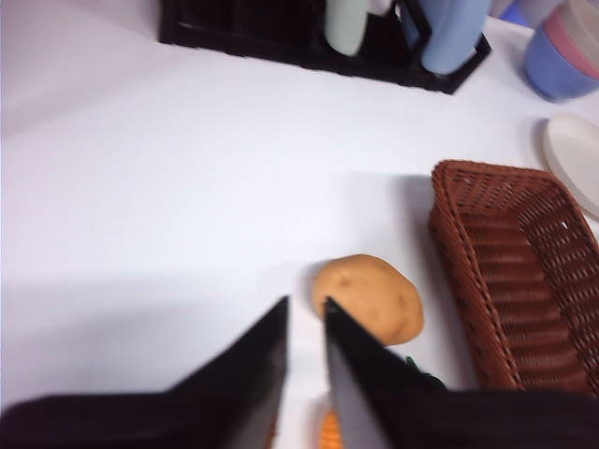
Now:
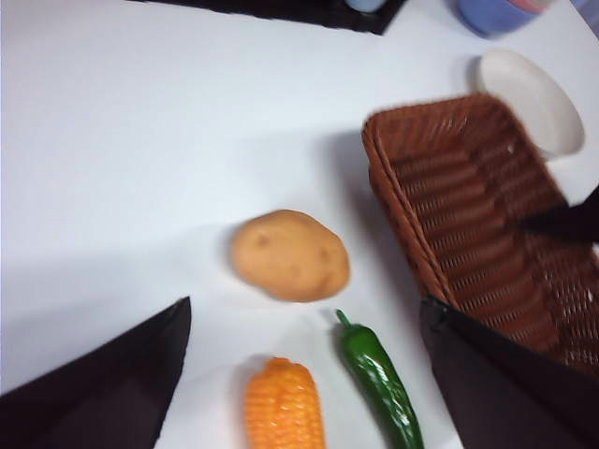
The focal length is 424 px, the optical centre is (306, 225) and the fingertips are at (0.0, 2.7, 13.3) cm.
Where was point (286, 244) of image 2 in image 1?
[367, 288]
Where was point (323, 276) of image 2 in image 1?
[399, 321]
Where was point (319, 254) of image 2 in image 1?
[397, 300]
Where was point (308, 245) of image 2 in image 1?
[387, 291]
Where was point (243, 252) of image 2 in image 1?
[326, 290]
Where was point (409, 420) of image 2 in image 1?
out of view
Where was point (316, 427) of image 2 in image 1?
out of view
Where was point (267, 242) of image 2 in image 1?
[349, 284]
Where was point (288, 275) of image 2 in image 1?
[368, 317]
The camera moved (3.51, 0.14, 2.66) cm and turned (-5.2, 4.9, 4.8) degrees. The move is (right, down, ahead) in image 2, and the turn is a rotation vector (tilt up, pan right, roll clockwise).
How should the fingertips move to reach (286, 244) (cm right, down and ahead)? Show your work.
In image 1: (367, 288)
Lens distortion: small
Corrected for the turn = (367, 288) rotated by (5.2, -4.9, -4.8) degrees = (333, 245)
Shift in x = 333 - 286 = 47 px
Pixels from centre = 333 - 306 = 27 px
Depth = (focal length * move right - pixels from centre * move ahead) / shift = (424 * 3.51 - 27 * 2.66) / 47 = (1488.24 - 71.82) / 47 = 1416.42 / 47 = 30.1 cm
Right of the camera = (x - centre x) * depth / focal length = (286 - 306) * 30.1 / 424 = -1.4 cm
Down from the camera = (y - centre y) * depth / focal length = (244 - 225) * 30.1 / 424 = 1.3 cm
From the fingertips = (right, down, depth) - fingertips = (-1.4, 1.3, 30.1) - (0.0, 2.7, 13.3) = (-1.4, -1.4, 16.8) cm
Would the fingertips close on that exact spot? no
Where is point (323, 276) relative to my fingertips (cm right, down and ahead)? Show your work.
In image 1: (399, 321)
Lens distortion: small
Corrected for the turn = (399, 321) rotated by (5.2, -4.9, -4.8) degrees = (366, 274)
Shift in x = 366 - 323 = 43 px
Pixels from centre = 366 - 306 = 60 px
Depth = (focal length * move right - pixels from centre * move ahead) / shift = (424 * 3.51 - 60 * 2.66) / 43 = (1488.24 - 159.6) / 43 = 1328.64 / 43 = 30.9 cm
Right of the camera = (x - centre x) * depth / focal length = (323 - 306) * 30.9 / 424 = 1.2 cm
Down from the camera = (y - centre y) * depth / focal length = (276 - 225) * 30.9 / 424 = 3.7 cm
From the fingertips = (right, down, depth) - fingertips = (1.2, 3.7, 30.9) - (0.0, 2.7, 13.3) = (1.2, 1.0, 17.6) cm
Would the fingertips close on that exact spot? no
